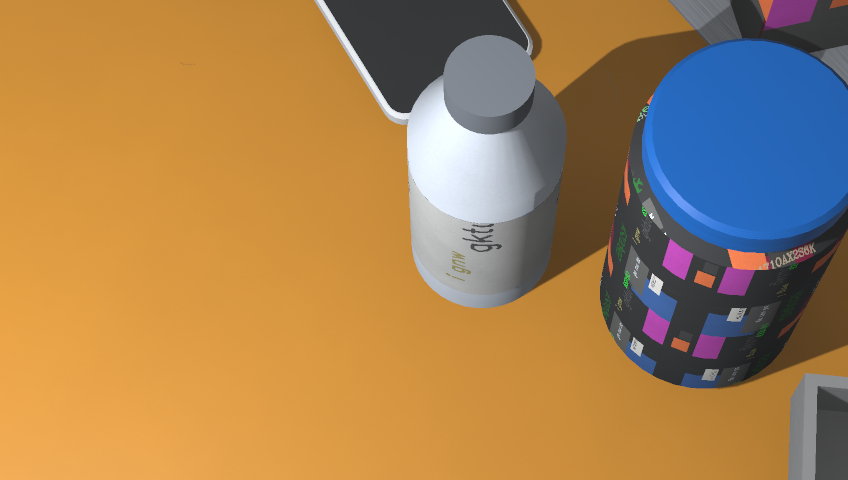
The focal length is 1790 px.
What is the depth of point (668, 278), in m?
0.600
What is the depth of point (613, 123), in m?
0.734
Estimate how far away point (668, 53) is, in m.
0.746
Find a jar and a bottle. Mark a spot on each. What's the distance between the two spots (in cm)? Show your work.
Jar: pixel (727, 211), depth ≈ 55.6 cm
Bottle: pixel (484, 174), depth ≈ 60.3 cm
Difference across the image ≈ 7.5 cm
Depth difference = 60.3 - 55.6 = 4.7 cm
Distance = sqrt(difference across the image^2 + depth difference^2) = sqrt(7.5^2 + 4.7^2) = 8.9 cm
